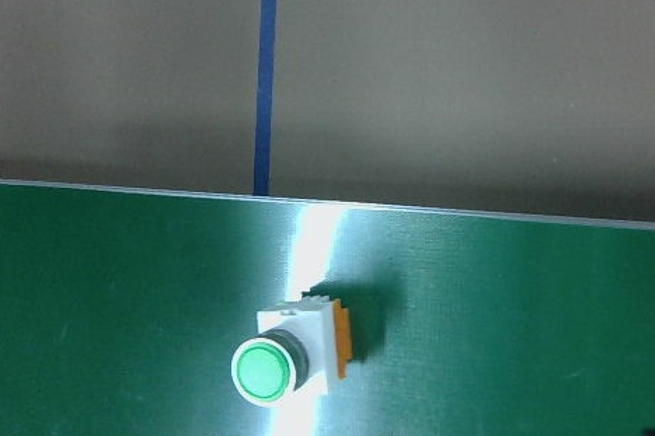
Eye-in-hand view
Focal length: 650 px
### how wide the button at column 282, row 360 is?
3 cm

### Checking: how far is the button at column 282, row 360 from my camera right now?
27 cm

